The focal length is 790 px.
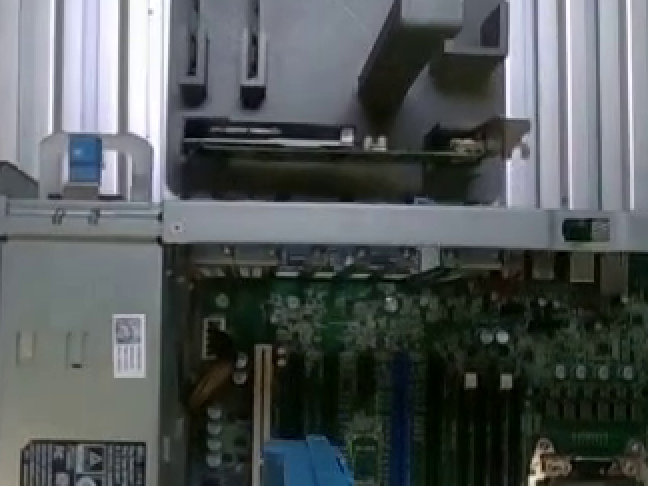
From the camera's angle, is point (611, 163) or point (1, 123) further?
point (611, 163)

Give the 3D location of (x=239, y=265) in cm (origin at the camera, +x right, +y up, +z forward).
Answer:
(-4.0, -1.1, 36.6)

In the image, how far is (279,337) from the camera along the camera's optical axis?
0.462m

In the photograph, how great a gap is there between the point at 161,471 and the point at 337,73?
0.909 feet

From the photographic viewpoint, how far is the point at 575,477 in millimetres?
470

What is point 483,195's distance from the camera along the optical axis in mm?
498

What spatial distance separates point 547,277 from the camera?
1.529ft

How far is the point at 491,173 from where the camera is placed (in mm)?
499

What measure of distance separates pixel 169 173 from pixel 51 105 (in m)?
0.084

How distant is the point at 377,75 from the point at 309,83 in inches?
2.35

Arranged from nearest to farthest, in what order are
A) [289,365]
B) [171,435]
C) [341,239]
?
[341,239], [171,435], [289,365]

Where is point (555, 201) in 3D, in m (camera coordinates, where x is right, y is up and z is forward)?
(0.143, 0.025, 0.504)

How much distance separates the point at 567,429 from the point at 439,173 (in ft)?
0.561

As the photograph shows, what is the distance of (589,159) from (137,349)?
32.7cm

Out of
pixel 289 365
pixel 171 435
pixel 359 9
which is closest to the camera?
pixel 171 435

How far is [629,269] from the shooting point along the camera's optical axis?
488 millimetres

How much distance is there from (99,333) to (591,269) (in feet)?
0.924

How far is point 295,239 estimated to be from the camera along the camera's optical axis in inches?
12.47

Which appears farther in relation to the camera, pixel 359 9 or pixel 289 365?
pixel 359 9

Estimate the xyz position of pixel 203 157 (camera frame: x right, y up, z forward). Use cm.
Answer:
(-7.2, 5.0, 46.7)

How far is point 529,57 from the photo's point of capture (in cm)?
51.3

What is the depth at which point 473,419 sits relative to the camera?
0.467 meters
